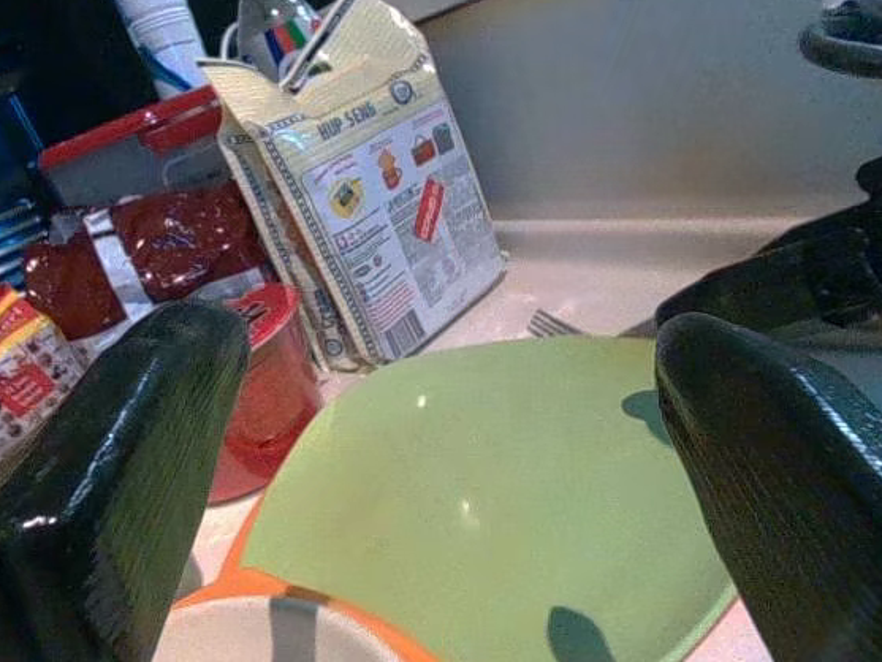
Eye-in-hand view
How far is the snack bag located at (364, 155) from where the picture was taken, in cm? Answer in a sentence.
The snack bag located at (364, 155) lies at roughly 40.5 centimeters from the camera.

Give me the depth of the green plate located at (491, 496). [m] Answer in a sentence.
The camera sees the green plate located at (491, 496) at a depth of 0.280 meters.

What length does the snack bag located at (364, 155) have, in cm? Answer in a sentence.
Judging from the image, the snack bag located at (364, 155) is about 21.1 centimeters long.

